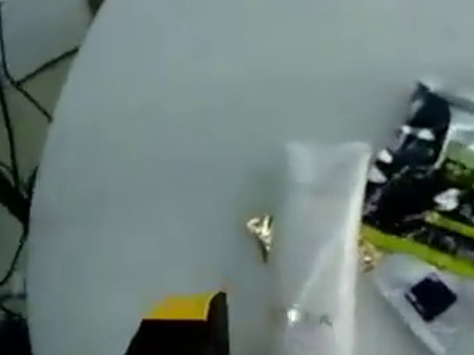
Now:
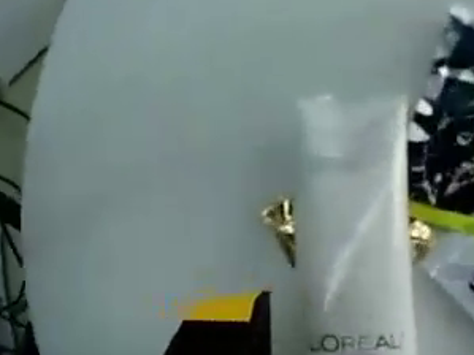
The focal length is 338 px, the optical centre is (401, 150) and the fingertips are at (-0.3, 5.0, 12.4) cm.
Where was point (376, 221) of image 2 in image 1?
[335, 240]
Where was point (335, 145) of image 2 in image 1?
[310, 180]
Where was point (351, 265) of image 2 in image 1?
[310, 271]
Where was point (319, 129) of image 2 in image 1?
[299, 167]
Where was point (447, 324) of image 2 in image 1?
[383, 325]
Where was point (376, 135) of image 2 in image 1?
[343, 175]
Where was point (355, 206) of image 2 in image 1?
[321, 229]
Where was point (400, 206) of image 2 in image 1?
[354, 230]
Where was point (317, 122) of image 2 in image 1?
[298, 161]
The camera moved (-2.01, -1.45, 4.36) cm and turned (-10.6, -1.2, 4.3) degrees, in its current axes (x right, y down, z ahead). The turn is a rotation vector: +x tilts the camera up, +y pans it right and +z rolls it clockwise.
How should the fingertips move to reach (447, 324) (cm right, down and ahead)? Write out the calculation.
Match in image 1: (383, 325)
Lens distortion: noticeable, but triangulation still works here
Corrected for the turn = (383, 325) rotated by (10.6, 1.2, -4.3) degrees = (401, 252)
Disparity in y = 252 - 324 = -72 px
Pixels from centre = 252 - 150 = 102 px
Depth = (focal length * move down - pixels from centre * move ahead) / disparity = (338 * (-1.45) - 102 * 4.36) / (-72) = (-490.1 - 444.72) / (-72) = -934.82 / (-72) = 13.0 cm
Right of the camera ~ 2.0 cm
Down from the camera ~ 7.4 cm
From the fingertips = (right, down, depth) - fingertips = (2.0, 7.4, 13.0) - (-0.3, 5.0, 12.4) = (2.3, 2.4, 0.6) cm
Between the fingers? no
